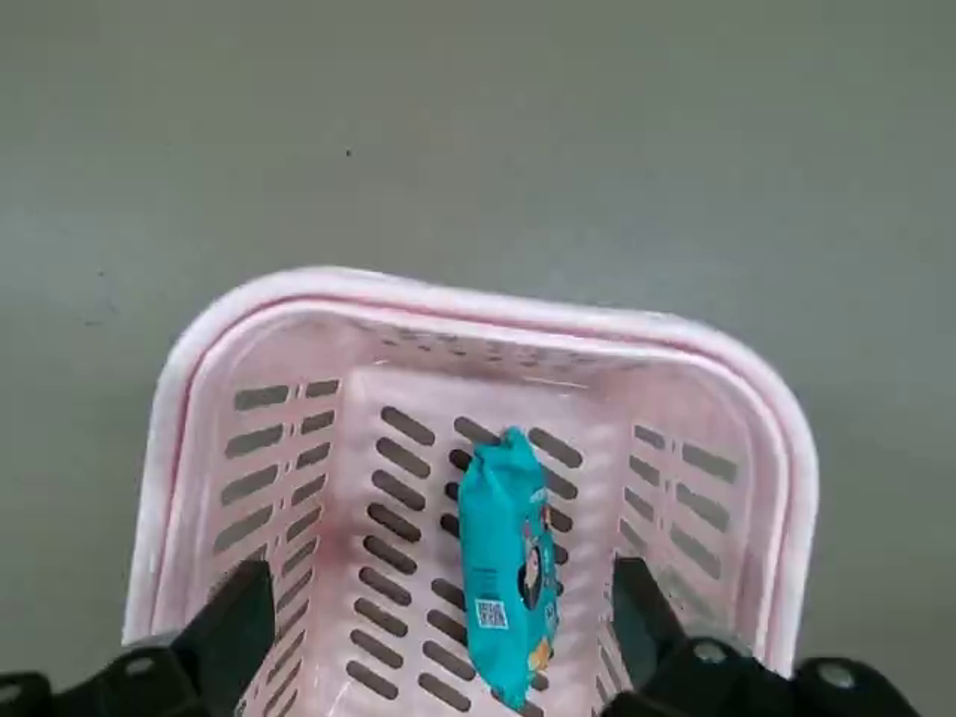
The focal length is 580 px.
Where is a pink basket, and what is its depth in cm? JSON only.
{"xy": [326, 396], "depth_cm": 28.4}
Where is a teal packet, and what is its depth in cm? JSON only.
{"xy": [502, 496], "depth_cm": 27.4}
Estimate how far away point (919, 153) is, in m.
0.32
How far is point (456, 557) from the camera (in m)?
0.32
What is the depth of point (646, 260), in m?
0.32
